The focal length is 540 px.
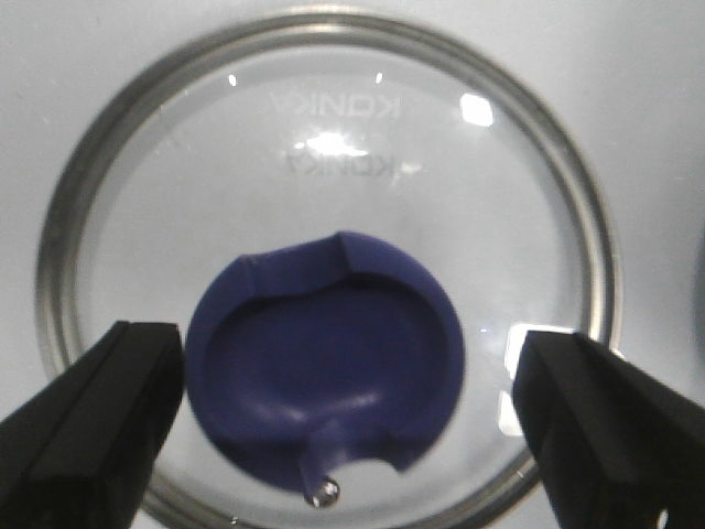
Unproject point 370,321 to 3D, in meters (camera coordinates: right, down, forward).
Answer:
(0.004, 0.019, 0.124)

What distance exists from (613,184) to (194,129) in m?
0.134

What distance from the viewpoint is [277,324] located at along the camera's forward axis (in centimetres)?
12.3

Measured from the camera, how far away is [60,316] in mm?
178

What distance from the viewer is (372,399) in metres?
0.125

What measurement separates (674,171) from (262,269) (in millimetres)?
136

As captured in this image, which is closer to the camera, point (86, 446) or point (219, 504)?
point (86, 446)

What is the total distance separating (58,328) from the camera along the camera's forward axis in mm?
178

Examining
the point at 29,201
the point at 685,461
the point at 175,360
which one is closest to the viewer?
the point at 685,461

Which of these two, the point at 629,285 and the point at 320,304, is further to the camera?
the point at 629,285

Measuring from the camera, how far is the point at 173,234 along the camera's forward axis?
0.577 feet

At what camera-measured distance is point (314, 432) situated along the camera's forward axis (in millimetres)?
124

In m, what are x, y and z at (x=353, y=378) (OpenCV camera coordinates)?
(0.000, 0.032, 0.125)

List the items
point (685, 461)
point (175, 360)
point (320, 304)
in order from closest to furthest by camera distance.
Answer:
point (685, 461), point (175, 360), point (320, 304)

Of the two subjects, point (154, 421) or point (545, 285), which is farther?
point (545, 285)

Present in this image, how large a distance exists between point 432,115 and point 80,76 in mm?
110

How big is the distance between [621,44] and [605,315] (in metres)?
0.086

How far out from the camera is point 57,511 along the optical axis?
0.068 metres

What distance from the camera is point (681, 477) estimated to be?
0.070 meters

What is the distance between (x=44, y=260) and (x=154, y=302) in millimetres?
36

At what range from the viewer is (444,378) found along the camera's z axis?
12.2 cm

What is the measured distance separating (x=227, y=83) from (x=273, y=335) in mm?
87

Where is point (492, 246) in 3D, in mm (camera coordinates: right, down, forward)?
(45, 2, 176)
